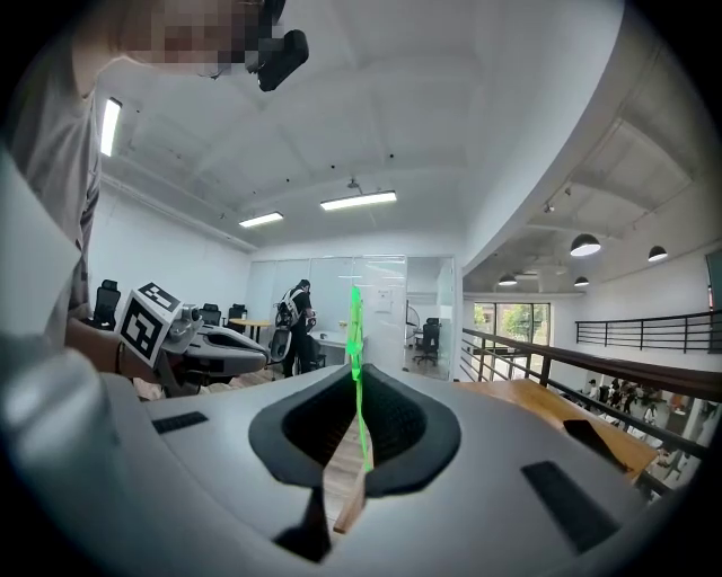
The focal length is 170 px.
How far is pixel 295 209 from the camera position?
3.759 meters

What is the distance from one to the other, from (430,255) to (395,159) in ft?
5.983

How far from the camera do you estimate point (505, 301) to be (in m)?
4.802

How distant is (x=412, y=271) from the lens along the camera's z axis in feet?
11.523

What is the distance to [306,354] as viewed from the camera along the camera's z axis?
7.383 feet

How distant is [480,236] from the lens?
2073mm

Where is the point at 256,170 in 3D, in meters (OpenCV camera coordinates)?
(-2.114, -2.307, 2.725)

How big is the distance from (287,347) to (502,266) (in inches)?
250.04

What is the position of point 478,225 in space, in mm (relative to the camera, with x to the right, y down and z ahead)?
(1674, -850, 2089)

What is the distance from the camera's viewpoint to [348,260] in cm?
358.1

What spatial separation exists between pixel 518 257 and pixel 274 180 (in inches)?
288.48

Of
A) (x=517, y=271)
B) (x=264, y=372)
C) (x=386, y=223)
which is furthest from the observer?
(x=517, y=271)

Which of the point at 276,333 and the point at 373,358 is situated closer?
the point at 276,333

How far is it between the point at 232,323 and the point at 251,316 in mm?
600

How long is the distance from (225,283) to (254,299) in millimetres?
928

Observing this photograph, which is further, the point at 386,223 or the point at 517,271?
the point at 517,271

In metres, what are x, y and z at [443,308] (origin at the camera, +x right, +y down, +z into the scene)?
(1.742, 0.489, 3.399)

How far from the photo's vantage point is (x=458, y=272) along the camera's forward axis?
2847mm

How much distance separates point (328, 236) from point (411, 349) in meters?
3.431

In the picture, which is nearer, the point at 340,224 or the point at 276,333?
the point at 276,333

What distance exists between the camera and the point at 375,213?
3.584 metres

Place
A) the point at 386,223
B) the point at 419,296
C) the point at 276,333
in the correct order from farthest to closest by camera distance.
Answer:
the point at 419,296 → the point at 386,223 → the point at 276,333

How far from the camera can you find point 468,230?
100.76 inches
